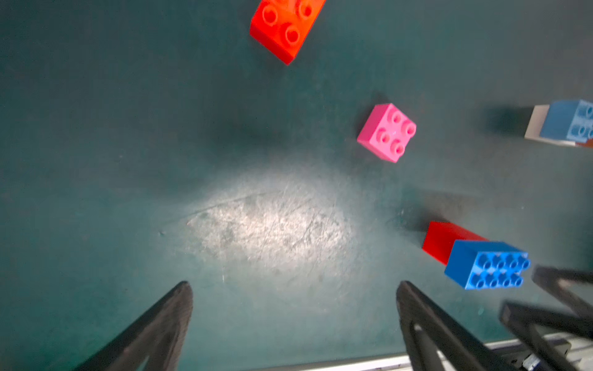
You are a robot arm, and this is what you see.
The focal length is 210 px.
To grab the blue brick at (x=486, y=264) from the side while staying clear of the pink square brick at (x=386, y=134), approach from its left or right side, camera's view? Right
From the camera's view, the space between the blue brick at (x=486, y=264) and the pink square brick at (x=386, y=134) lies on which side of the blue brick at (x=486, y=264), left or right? Left
